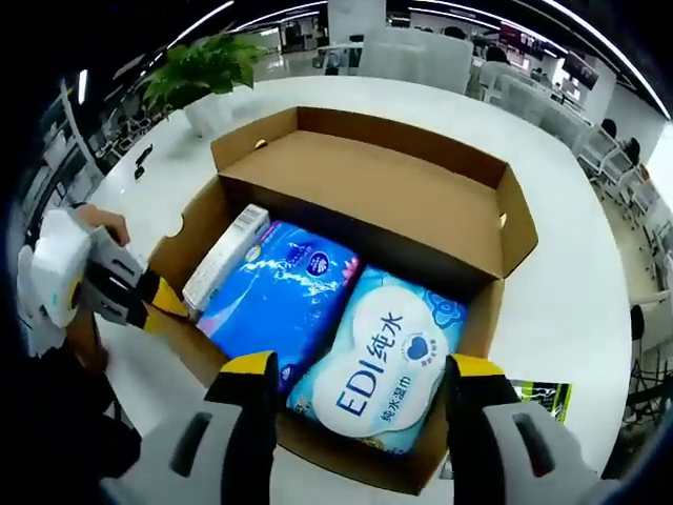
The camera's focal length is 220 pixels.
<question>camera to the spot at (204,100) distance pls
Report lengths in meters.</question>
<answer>0.378</answer>
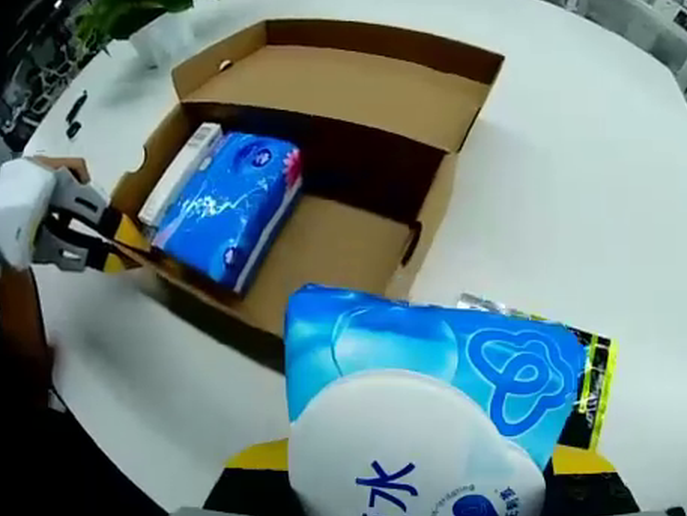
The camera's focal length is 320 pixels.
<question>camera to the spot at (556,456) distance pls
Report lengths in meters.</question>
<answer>0.067</answer>
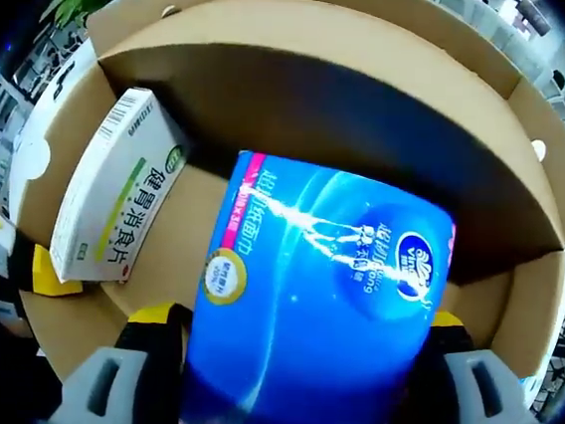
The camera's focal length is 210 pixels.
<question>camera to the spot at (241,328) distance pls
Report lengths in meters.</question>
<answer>0.060</answer>
